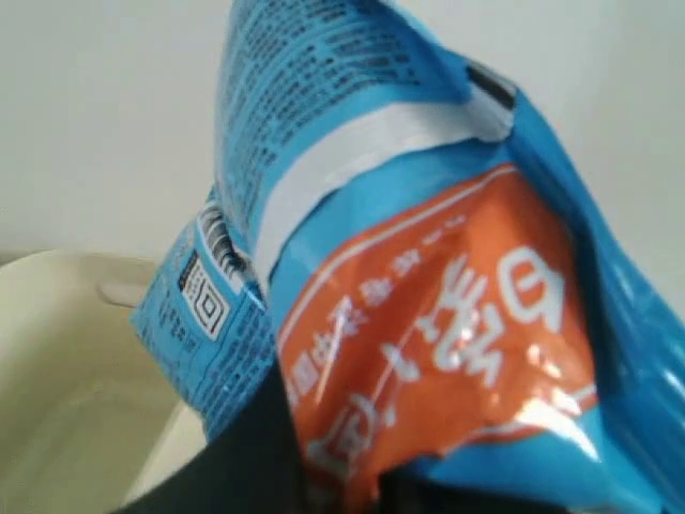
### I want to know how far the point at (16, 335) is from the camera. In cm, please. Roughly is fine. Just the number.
37

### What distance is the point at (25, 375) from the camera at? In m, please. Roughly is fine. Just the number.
0.39

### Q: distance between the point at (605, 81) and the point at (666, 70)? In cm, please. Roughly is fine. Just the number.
3

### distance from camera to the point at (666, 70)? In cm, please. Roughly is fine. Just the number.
25

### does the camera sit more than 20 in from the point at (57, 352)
No.

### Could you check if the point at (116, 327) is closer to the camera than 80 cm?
Yes.

